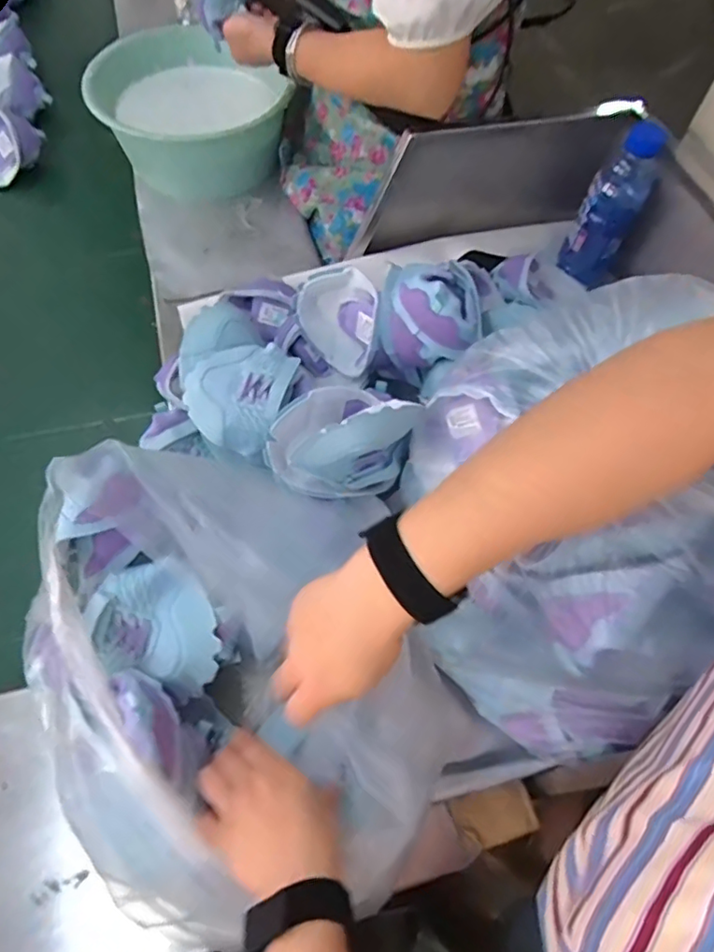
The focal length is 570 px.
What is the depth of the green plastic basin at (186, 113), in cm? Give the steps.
Opposite edges: (80, 89), (293, 89)
Actual size ~ 34.0 cm
Size in pixels = 293 - 80 = 213 px
Distance = focal length * actual size / size in pixels = 570 * 34.0 / 213 = 91.0 cm
